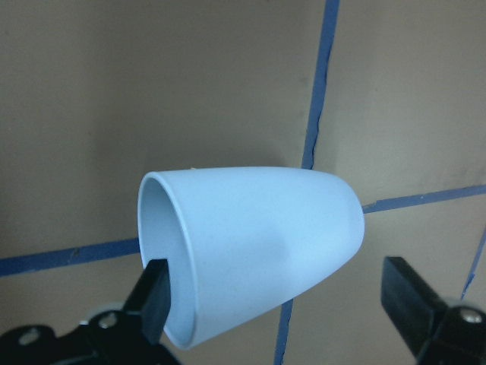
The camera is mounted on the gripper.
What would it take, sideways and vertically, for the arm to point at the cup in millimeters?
Left by 11 mm, then up by 19 mm
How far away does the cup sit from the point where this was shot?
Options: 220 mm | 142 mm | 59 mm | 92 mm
142 mm
